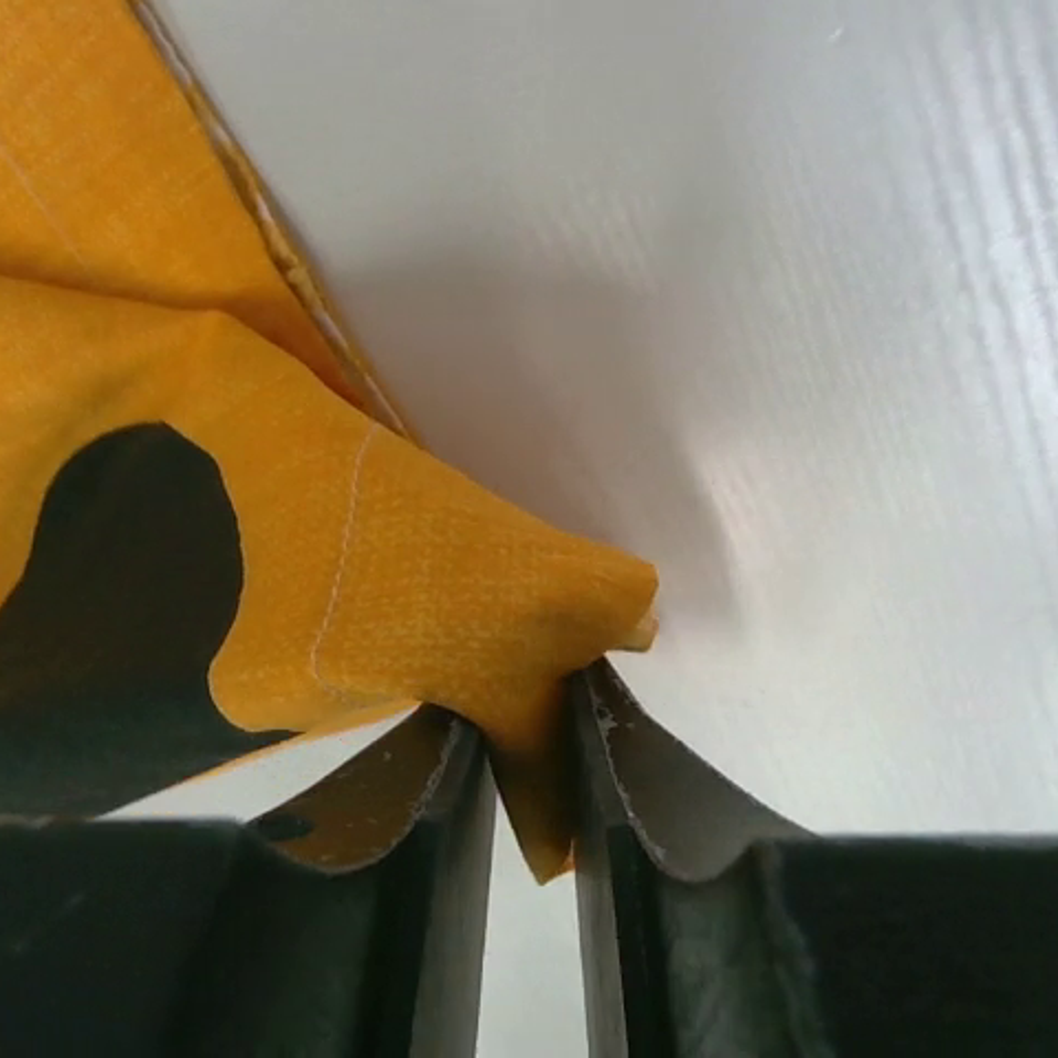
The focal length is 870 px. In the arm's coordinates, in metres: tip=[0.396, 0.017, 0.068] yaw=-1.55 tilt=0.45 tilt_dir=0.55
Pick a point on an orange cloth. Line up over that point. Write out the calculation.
Orange cloth: pixel (65, 281)
Where the gripper would land: (584, 533)
Gap right in the image: about -0.096 m
Gap up in the image: about 0.054 m
Image right, in the arm's axes = (cos(yaw), sin(yaw)) = (cos(-1.55), sin(-1.55)) = (0.021, -1.000)
Image up, in the arm's axes = (-sin(yaw), cos(yaw)) = (1.000, 0.021)
Move = gap right * image right + gap up * image up = -0.096 * (0.021, -1.000) + 0.054 * (1.000, 0.021) = (0.052, 0.097) m
New position = tip + move = (0.396, 0.017) + (0.052, 0.097) = (0.448, 0.114) m
Distance to move = sqrt(0.052^2 + 0.097^2) = 0.110 m
Lined up already (within 0.02 m)? 0.110 >= 0.02, so no
